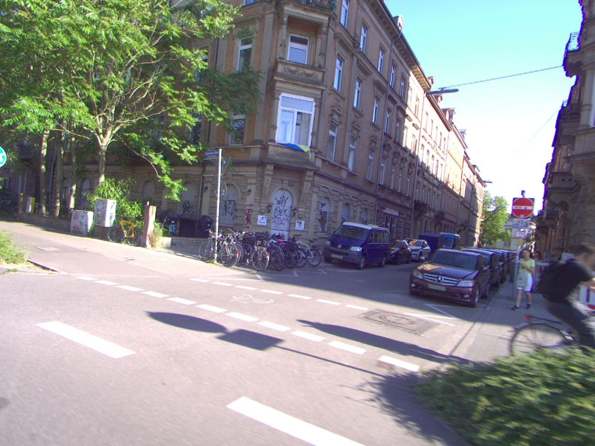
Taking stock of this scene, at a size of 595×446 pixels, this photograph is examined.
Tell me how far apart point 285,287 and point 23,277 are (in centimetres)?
566

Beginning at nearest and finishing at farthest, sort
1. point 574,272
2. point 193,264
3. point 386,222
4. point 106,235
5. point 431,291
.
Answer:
point 574,272
point 431,291
point 193,264
point 106,235
point 386,222

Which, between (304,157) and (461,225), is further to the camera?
(461,225)

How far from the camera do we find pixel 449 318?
25.8 ft

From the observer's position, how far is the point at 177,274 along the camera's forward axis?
9843 mm

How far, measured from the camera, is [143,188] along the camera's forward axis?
24.1 metres

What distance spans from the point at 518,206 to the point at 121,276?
11.2 m

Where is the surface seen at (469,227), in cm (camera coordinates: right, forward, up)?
(3330, 7080, -83)

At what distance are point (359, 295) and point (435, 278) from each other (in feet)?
6.77

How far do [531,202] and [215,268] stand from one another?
382 inches

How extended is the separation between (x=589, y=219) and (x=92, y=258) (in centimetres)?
1670

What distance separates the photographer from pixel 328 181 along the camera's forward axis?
2065 cm

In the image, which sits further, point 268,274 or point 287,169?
point 287,169

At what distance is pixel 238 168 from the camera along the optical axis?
1929 cm

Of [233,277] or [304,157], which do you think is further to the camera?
[304,157]

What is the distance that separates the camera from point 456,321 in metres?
7.68

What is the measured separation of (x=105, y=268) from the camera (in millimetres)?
9417

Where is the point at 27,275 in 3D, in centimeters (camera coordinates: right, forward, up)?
(-569, 776, -107)

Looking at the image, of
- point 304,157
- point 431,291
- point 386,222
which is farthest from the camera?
point 386,222

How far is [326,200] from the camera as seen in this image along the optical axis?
69.8 feet

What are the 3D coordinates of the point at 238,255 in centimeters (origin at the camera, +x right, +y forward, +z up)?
(-189, 1172, -101)

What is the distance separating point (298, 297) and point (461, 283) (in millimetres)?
4417

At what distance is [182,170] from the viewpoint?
22.0 m
